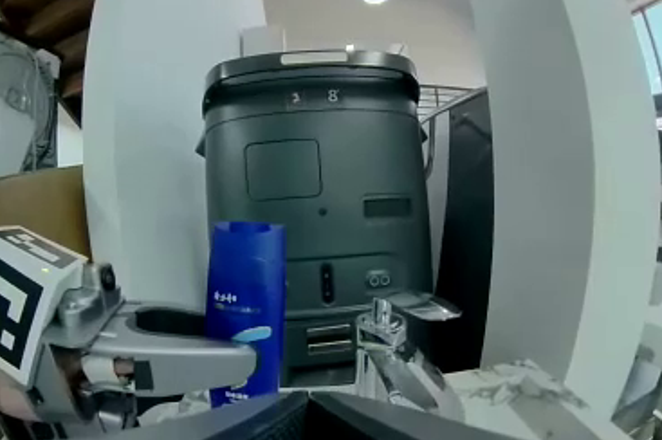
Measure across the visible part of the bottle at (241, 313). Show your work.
Actual span ≈ 5.2 cm
Edge pixels: (206, 313), (284, 313)
Span in the image = 284 − 206 = 78 px
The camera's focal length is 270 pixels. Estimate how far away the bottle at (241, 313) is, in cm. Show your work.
Distance = focal length × actual span ÷ span in the image = 270 × 5.2 ÷ 78 = 18.0 cm
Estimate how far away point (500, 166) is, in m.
0.456
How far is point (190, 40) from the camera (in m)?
0.752
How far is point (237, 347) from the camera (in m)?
0.162
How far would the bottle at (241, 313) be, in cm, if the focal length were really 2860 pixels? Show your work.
Distance = focal length × actual span ÷ span in the image = 2860 × 5.2 ÷ 78 = 190.7 cm
